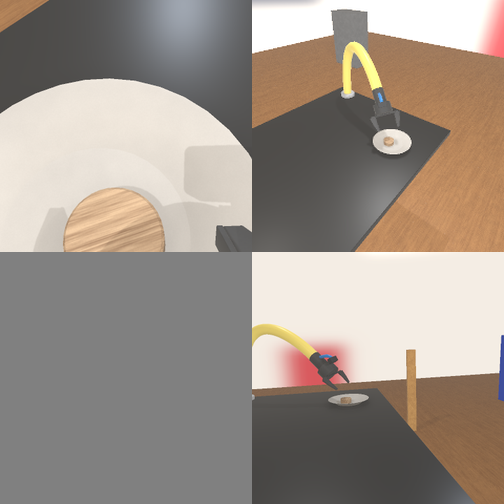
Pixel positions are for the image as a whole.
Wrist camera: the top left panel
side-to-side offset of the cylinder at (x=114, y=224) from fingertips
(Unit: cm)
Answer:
1.1 centimetres to the right
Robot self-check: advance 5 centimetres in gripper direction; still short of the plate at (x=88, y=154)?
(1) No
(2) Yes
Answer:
2
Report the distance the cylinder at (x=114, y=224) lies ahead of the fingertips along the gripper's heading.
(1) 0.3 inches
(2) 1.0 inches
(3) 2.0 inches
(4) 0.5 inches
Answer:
3
